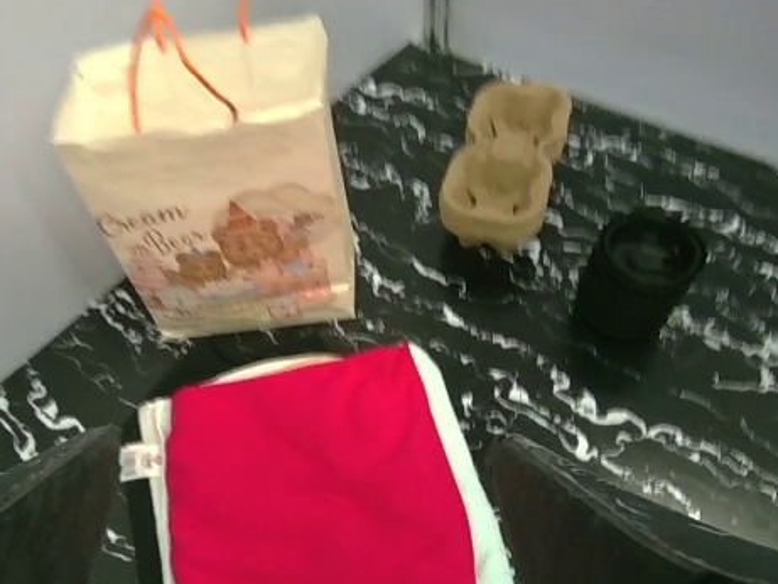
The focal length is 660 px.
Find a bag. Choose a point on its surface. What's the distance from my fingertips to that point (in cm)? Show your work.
Where the fingertips would meet: pixel (304, 449), depth ≈ 14.9 cm
Bag: pixel (203, 164), depth ≈ 50.9 cm
Forward = object depth − fingertip depth = 50.9 − 14.9 = 36.0 cm
Right of the fingertips ≈ -8.3 cm
Down from the fingertips ≈ -17.4 cm
Distance = √(forward² + right² + down²) = √(36.0² + (-8.3)² + (-17.4)²) = 40.8 cm
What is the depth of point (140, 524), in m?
0.606
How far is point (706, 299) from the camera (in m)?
0.651
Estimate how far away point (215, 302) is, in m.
0.658
